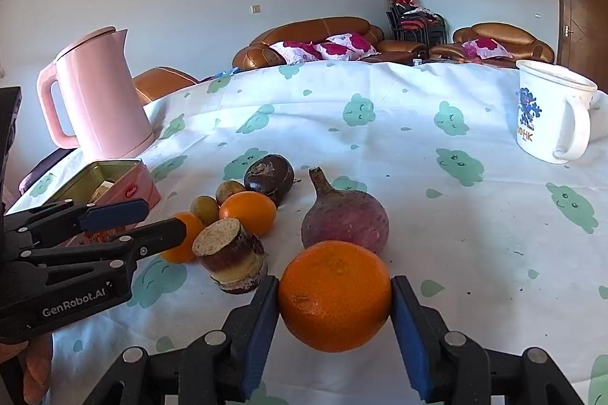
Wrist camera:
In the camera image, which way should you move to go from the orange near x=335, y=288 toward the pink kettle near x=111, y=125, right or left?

left

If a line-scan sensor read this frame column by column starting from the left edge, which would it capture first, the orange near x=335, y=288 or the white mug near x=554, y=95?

the orange

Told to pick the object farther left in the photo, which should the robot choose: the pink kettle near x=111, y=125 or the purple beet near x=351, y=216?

the pink kettle

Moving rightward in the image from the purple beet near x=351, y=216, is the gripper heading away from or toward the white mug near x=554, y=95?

toward

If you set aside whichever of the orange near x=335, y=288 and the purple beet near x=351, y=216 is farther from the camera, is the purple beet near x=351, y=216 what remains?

no

